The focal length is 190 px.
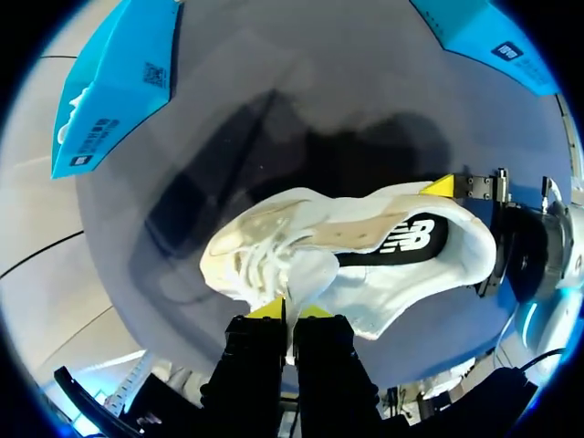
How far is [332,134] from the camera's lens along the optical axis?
0.187m

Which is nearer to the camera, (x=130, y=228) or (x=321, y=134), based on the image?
(x=321, y=134)

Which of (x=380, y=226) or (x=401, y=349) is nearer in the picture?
(x=380, y=226)

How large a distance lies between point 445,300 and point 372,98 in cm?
29.9

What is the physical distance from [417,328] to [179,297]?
1.388 ft

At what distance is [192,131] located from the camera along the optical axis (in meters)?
0.214

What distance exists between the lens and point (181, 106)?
207mm

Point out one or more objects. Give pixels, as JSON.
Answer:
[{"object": "white padded tongue", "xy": [306, 275]}]

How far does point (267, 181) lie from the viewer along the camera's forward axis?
0.703 feet

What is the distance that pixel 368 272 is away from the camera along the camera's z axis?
0.566 ft

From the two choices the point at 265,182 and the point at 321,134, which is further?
the point at 265,182

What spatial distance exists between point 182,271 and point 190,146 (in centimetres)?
19.9

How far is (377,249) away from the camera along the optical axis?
172mm

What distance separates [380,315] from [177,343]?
1.643 feet

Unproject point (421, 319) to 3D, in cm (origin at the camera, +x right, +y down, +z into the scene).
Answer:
(20.4, 15.0, 22.3)

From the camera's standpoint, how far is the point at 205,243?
0.833ft

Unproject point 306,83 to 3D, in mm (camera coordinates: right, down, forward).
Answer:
(18, -157, 175)

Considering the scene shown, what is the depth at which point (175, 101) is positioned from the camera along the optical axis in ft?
0.676
